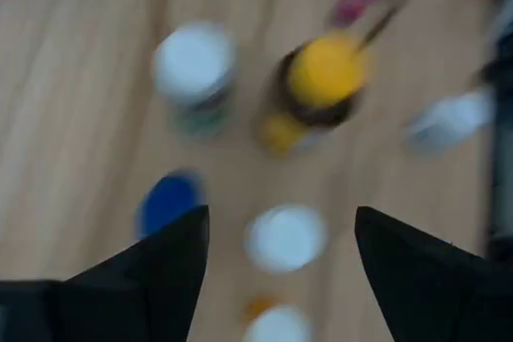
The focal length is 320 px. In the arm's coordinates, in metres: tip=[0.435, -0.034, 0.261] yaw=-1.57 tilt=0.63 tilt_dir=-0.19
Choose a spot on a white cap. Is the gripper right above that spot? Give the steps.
White cap: at (287, 234)
Where the gripper would land: (239, 244)
Gap right in the image: about 0.028 m
Gap up in the image: about 0.004 m
Image right, in the arm's axes = (cos(yaw), sin(yaw)) = (cos(-1.57), sin(-1.57)) = (0.001, -1.000)
Image up, in the arm's axes = (-sin(yaw), cos(yaw)) = (1.000, 0.001)
Move = gap right * image right + gap up * image up = 0.028 * (0.001, -1.000) + 0.004 * (1.000, 0.001) = (0.004, -0.028) m
New position = tip + move = (0.435, -0.034) + (0.004, -0.028) = (0.439, -0.062) m
Distance to move = sqrt(0.004^2 + (-0.028)^2) = 0.028 m
Lined up (within 0.02 m)? 0.028 >= 0.02, so no
